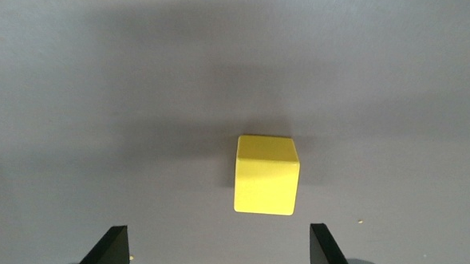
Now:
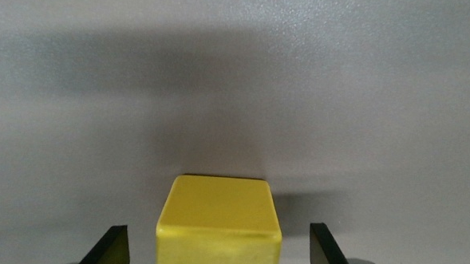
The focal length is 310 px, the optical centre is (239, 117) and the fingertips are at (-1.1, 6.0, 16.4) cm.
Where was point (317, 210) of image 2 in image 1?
[326, 152]
